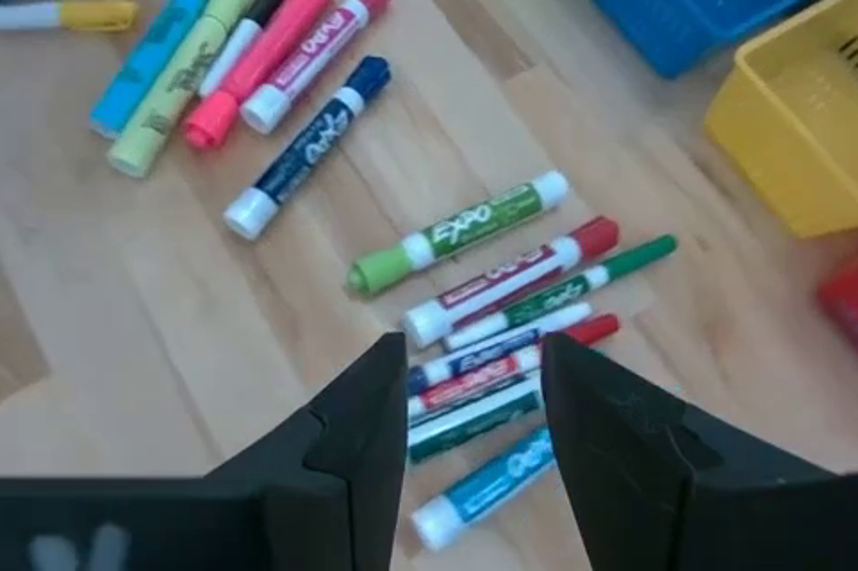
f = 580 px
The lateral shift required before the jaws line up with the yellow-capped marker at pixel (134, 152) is 14.3 cm left.
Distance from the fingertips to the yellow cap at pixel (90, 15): 29.3 cm.
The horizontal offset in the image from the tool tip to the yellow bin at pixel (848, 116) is 26.0 cm right.
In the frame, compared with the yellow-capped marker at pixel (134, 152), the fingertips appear lower.
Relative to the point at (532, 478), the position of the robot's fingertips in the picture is higher.
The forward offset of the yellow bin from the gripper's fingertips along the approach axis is 27.5 cm.
